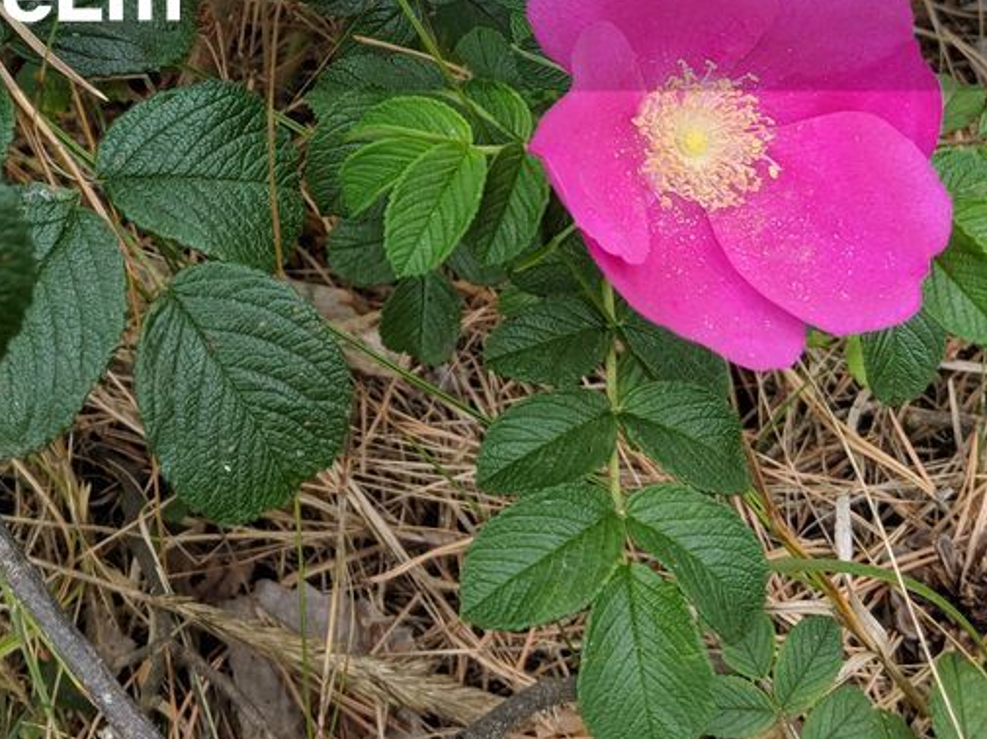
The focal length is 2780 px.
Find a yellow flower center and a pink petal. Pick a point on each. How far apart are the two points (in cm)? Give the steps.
Yellow flower center: pixel (704, 143), depth ≈ 43.3 cm
Pink petal: pixel (841, 221), depth ≈ 41.9 cm
Offset across the image ≈ 2.1 cm
Depth offset = 43.3 − 41.9 = 1.4 cm
Straight-line distance = √(offset across the image² + depth offset²) = √(2.1² + 1.4²) = 2.5 cm
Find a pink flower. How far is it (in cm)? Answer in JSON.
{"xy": [743, 137], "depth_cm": 43.8}
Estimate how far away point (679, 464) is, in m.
0.411
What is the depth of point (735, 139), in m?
0.437
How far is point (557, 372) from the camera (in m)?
0.421
